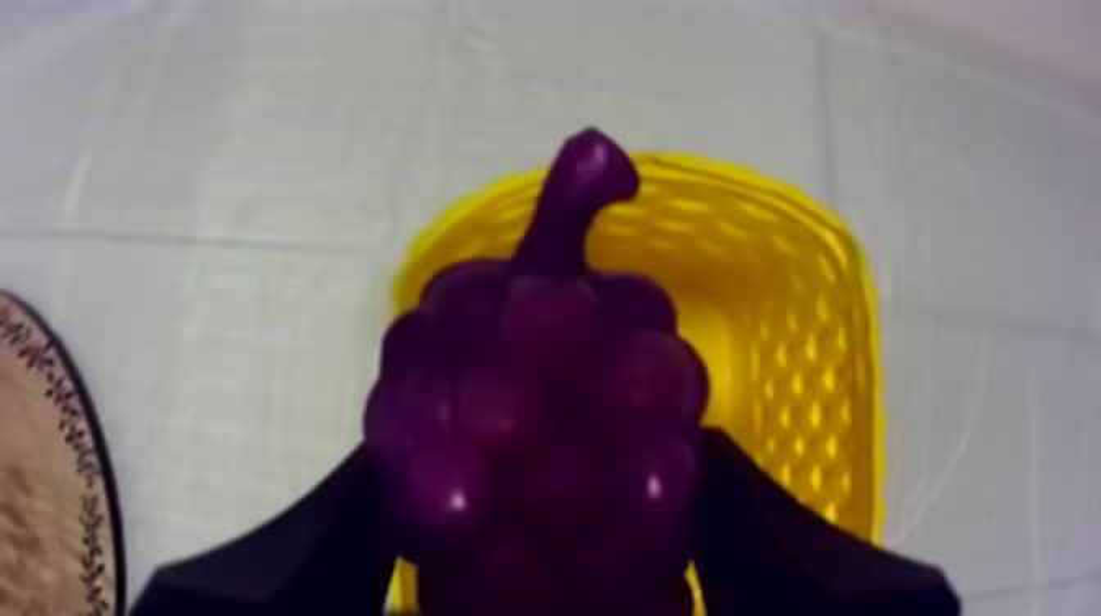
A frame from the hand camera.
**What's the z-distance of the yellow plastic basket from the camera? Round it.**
10 inches

